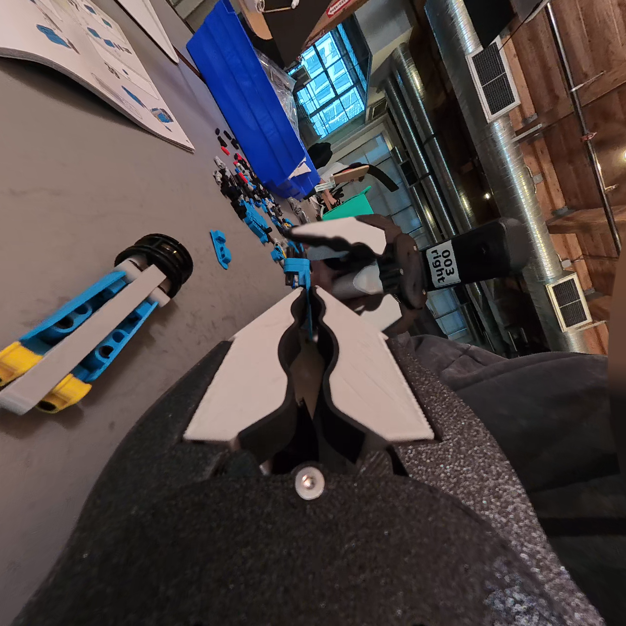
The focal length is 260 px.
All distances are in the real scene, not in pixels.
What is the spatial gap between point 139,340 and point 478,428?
14.3 centimetres

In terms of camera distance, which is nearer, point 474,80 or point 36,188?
point 36,188

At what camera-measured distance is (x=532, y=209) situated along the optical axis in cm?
312.0

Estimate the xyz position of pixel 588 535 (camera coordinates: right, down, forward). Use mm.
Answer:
(206, 166, 197)

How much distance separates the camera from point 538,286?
11.319 ft

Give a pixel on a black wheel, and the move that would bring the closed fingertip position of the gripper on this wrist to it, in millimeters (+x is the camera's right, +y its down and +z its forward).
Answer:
(167, 256), offset (-72, -13, -23)

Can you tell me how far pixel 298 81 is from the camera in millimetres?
3462

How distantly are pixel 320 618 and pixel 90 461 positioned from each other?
0.097 meters

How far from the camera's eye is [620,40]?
7.275 feet

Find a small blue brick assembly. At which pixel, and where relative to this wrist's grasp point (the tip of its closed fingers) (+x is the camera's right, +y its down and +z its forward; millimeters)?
(297, 267), offset (-9, -11, -5)

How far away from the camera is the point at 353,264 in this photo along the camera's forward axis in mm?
240

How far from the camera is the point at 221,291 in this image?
21.6cm

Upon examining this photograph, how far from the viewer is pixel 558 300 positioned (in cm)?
326.5

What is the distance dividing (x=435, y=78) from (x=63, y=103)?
626.9cm

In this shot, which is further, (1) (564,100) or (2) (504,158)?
(2) (504,158)

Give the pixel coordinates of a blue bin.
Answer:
(250, 98)

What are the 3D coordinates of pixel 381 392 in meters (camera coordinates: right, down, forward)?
(0.019, 0.023, 0.075)

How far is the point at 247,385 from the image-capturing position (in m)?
0.077

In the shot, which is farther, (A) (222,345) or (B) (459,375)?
(B) (459,375)

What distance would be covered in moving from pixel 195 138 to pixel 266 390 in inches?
14.08
